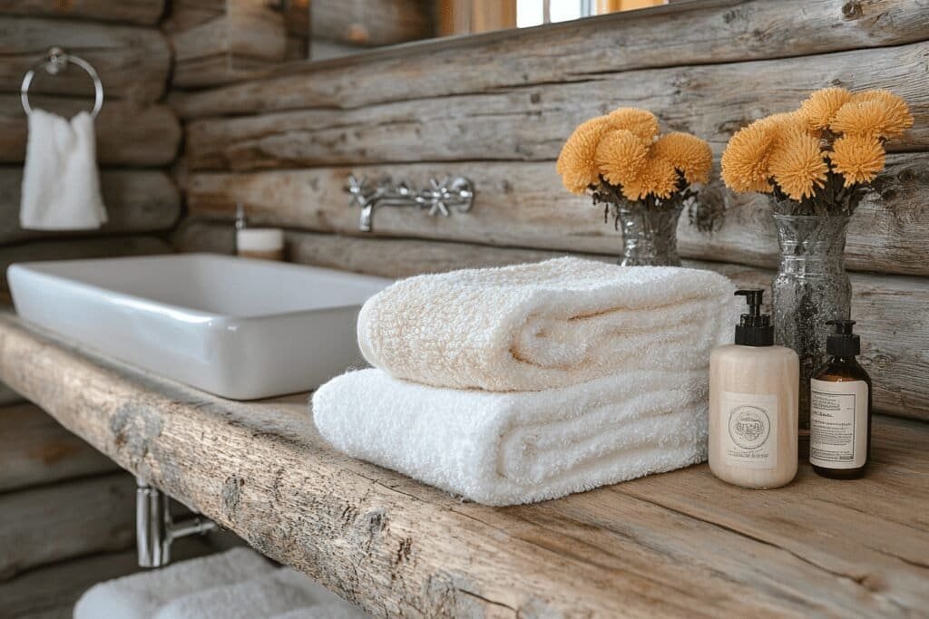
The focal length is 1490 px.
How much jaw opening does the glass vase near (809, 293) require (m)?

0.08

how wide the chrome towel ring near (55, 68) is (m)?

0.15

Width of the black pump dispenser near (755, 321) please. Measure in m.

0.03

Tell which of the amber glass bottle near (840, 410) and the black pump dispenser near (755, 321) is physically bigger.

amber glass bottle

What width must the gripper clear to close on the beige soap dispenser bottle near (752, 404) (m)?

0.08

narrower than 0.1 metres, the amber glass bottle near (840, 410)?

Yes.

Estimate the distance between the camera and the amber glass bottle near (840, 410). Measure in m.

1.36

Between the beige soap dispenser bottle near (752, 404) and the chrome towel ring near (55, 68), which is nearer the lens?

beige soap dispenser bottle

